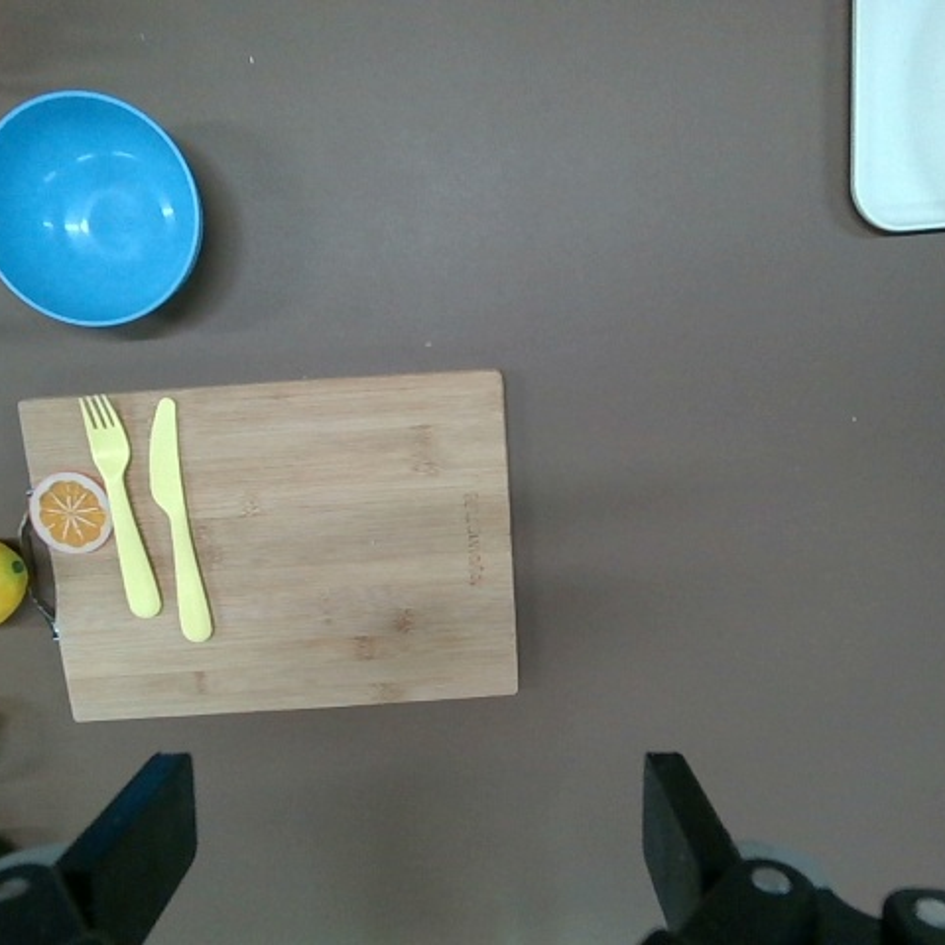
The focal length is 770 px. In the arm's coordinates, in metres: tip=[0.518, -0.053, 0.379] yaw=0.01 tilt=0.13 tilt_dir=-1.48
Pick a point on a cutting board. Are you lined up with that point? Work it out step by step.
Cutting board: pixel (286, 542)
Going straight down, the gripper lands at: (447, 452)
Gap right in the image ≈ -0.115 m
Gap up in the image ≈ -0.061 m
Image right, in the arm's axes = (cos(yaw), sin(yaw)) = (cos(0.01), sin(0.01)) = (1.000, 0.010)
Image up, in the arm's axes = (-sin(yaw), cos(yaw)) = (-0.010, 1.000)
Move = gap right × image right + gap up × image up = -0.115 × (1.000, 0.010) + (-0.061) × (-0.010, 1.000) = (-0.114, -0.062) m
Goal = tip + move = (0.518, -0.053) + (-0.114, -0.062) = (0.404, -0.115) m
Length of the move = √((-0.114)² + (-0.062)²) = 0.130 m
Lined up (within 0.02 m)? 0.130 ≥ 0.02, so no
